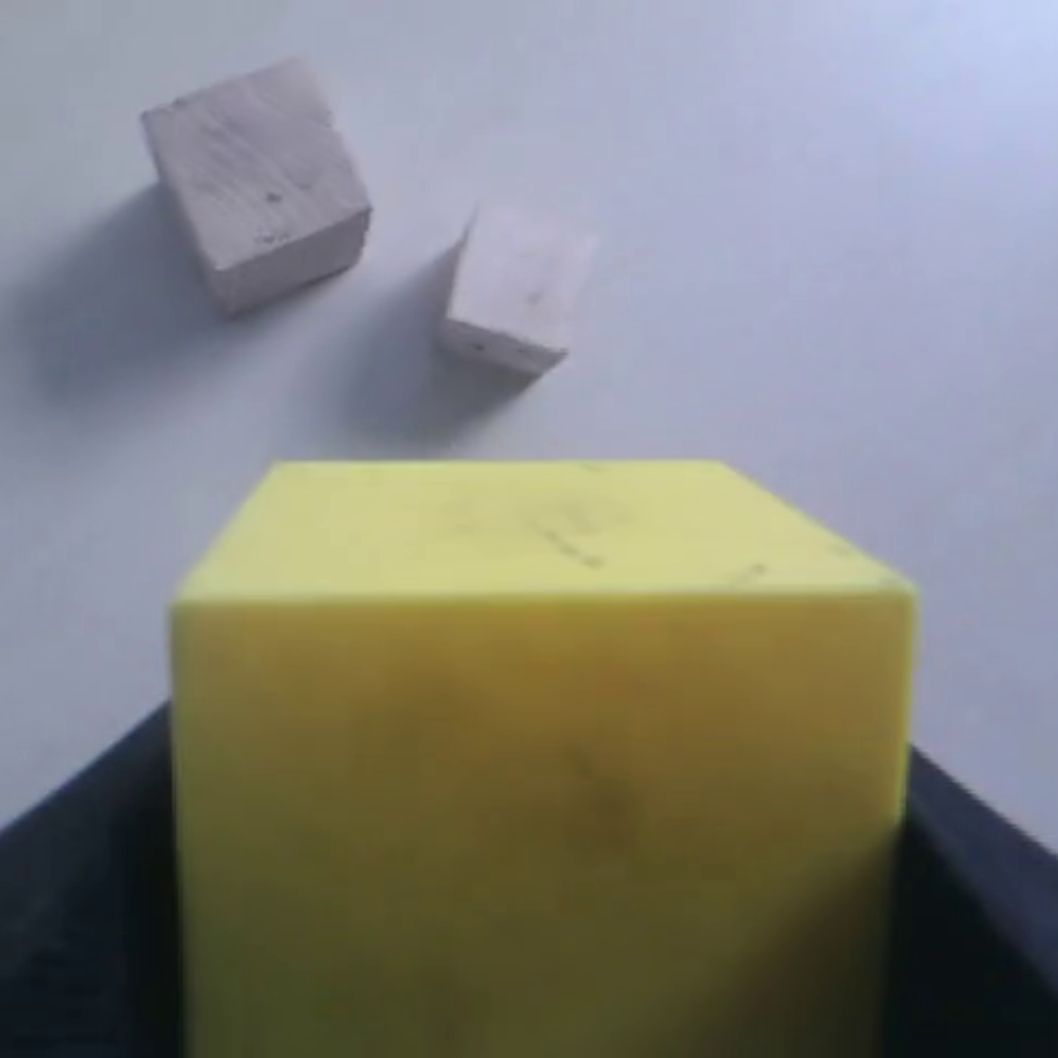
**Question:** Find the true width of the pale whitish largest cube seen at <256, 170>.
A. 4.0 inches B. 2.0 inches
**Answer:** B

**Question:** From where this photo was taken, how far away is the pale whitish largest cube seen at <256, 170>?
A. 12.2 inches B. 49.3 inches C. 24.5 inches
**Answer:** A

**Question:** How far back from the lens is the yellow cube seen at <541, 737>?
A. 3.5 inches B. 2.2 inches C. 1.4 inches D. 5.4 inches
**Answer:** A

